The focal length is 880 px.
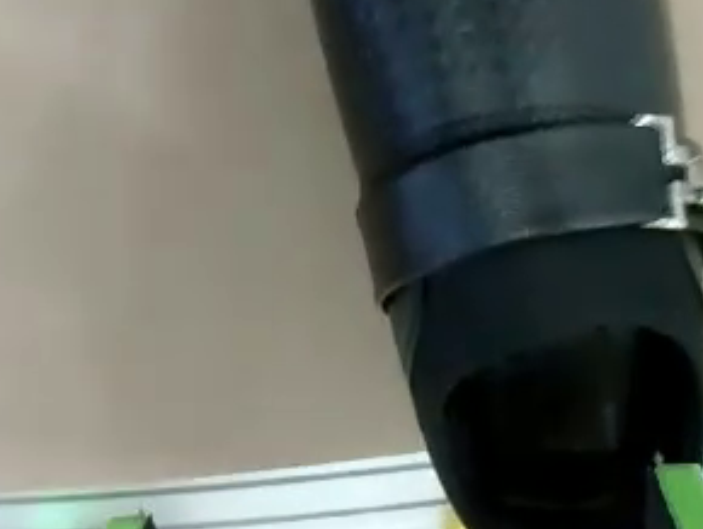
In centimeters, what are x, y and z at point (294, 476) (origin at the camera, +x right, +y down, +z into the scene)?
(-3.3, 12.1, 49.2)

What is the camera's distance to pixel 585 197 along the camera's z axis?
157mm

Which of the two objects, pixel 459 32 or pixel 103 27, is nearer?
pixel 459 32

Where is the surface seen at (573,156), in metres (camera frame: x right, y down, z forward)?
(0.041, -0.020, 0.157)

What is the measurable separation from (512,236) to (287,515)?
0.386m

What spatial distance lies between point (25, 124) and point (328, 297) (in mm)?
104

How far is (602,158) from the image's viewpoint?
158mm

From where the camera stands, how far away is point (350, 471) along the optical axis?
48.9cm

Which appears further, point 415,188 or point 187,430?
point 187,430

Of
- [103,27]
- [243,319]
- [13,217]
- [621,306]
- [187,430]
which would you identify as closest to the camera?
[621,306]

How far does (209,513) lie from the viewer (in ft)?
1.650

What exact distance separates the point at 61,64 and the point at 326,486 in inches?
13.00

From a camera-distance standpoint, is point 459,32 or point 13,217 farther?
point 13,217

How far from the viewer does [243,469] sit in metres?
0.301

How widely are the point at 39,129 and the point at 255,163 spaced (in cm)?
6.3

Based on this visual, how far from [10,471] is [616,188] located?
0.241 metres

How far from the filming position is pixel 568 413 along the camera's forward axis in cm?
18.9

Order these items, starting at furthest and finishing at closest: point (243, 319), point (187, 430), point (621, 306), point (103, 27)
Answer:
1. point (187, 430)
2. point (243, 319)
3. point (103, 27)
4. point (621, 306)

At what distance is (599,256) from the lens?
0.517 ft

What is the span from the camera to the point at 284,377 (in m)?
0.281

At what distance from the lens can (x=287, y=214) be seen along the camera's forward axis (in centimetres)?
25.4

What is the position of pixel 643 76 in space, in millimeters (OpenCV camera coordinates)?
(58, -38, 166)

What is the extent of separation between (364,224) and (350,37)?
0.126ft
